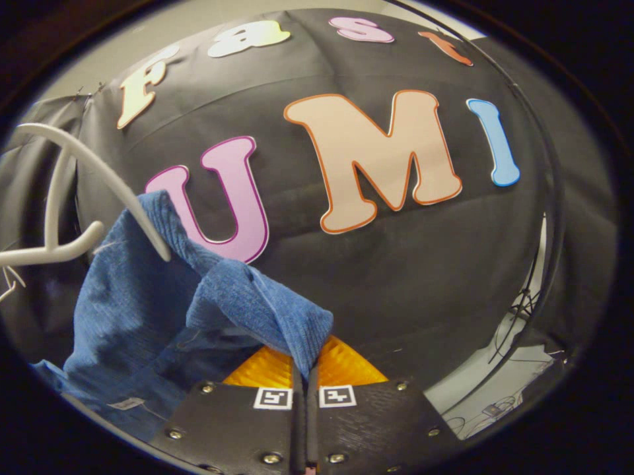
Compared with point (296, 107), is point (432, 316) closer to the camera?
no
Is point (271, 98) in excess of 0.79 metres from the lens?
no
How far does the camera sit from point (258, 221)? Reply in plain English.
Estimated at 0.399 metres.
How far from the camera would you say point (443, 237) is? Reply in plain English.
It's roughly 0.417 metres from the lens.
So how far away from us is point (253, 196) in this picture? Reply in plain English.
Maybe 0.387 metres.
